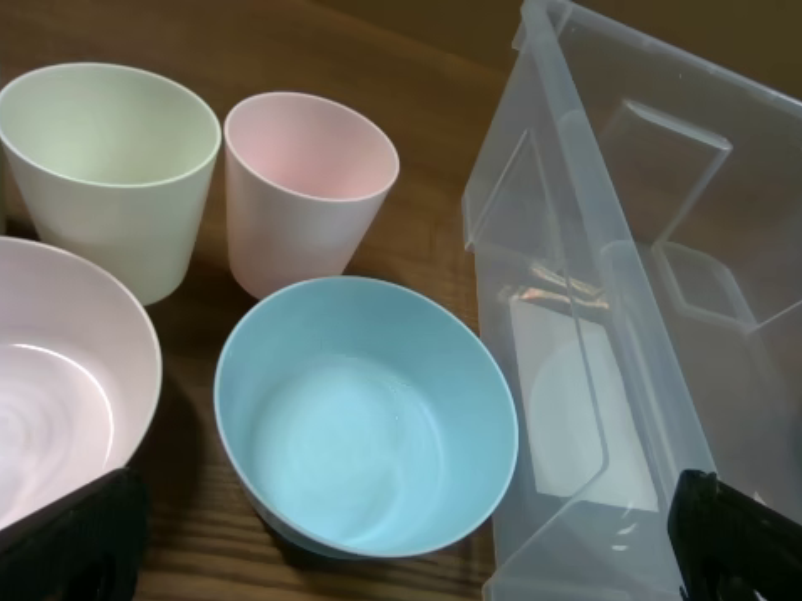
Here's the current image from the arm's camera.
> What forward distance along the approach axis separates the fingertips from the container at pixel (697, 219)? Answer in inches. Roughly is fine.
13
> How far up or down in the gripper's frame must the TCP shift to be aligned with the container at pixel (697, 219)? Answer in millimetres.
down: 56
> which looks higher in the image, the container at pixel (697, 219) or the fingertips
the container at pixel (697, 219)
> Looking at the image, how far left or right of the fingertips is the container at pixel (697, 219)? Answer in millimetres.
right: 223
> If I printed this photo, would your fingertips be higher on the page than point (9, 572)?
yes
